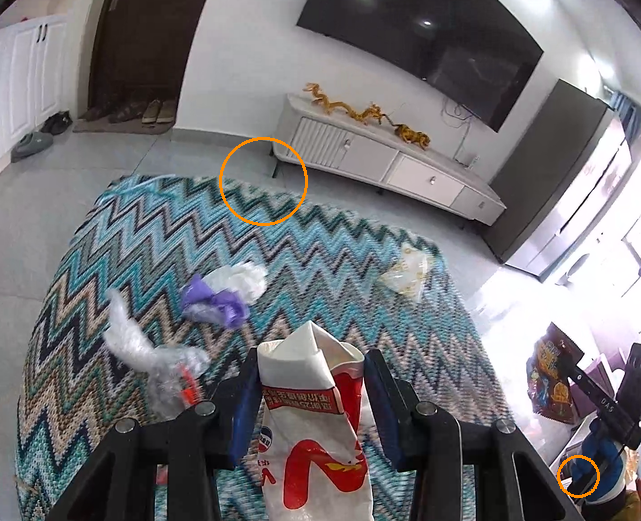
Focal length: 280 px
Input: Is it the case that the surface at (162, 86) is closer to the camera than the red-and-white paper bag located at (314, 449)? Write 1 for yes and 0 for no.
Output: 0
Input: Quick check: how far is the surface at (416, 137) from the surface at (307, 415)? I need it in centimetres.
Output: 176.5cm
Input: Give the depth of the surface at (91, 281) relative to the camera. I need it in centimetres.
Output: 21.4cm
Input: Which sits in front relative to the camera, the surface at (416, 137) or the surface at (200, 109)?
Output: The surface at (200, 109)
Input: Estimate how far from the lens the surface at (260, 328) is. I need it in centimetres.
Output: 26.7cm
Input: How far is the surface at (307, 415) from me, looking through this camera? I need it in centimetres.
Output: 8.4cm
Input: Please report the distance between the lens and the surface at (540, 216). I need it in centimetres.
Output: 159.4cm
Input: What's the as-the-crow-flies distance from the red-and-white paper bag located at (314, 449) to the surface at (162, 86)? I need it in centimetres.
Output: 229.9cm
